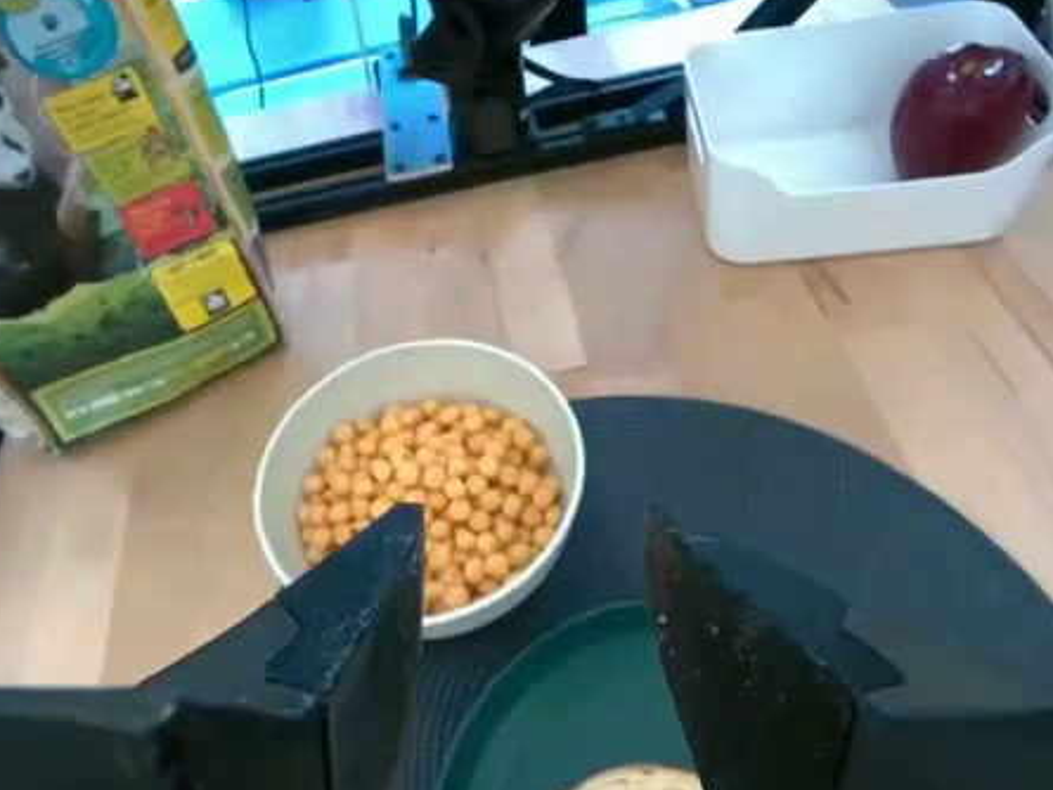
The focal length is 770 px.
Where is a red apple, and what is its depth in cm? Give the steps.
Location: (966, 95)
Endpoints: (955, 48), (970, 172)
Size in pixels = √((970 − 955)² + (172 − 48)²) = 125 px
True size ≈ 7.2 cm
Depth = focal length × true size ÷ size in pixels = 770 × 7.2 ÷ 125 = 44.4 cm
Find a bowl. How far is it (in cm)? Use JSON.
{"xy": [424, 367], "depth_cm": 39.8}
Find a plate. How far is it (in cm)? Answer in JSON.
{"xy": [573, 717], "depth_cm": 32.4}
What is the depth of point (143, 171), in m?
0.399
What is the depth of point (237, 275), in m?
0.459
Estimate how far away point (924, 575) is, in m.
0.346
